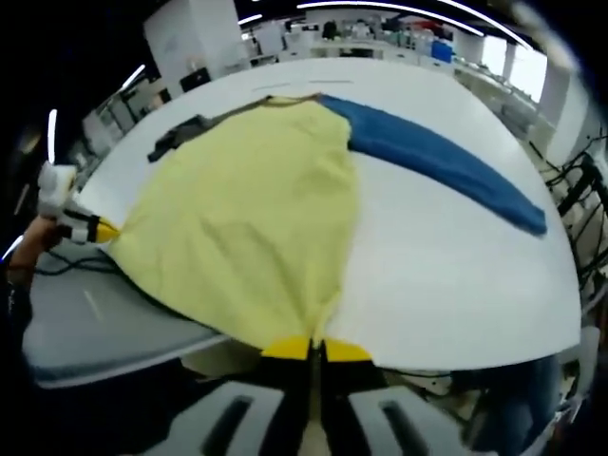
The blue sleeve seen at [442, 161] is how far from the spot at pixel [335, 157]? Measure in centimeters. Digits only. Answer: 12.9
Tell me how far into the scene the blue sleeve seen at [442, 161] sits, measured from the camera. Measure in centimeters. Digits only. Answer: 18.5
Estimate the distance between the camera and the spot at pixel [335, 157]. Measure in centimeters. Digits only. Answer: 20.5
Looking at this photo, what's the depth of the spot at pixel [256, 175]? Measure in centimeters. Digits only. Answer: 21.4
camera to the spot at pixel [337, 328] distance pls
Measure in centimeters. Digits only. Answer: 12.7
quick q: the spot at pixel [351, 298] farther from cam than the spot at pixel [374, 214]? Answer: No
